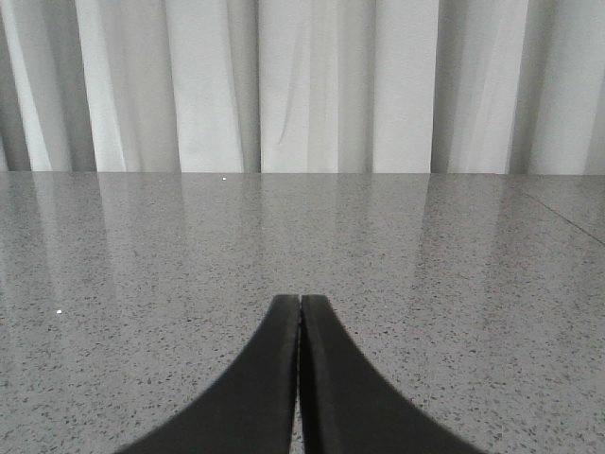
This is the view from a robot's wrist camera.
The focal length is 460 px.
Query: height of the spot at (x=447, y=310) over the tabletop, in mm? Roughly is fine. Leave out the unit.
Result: 0
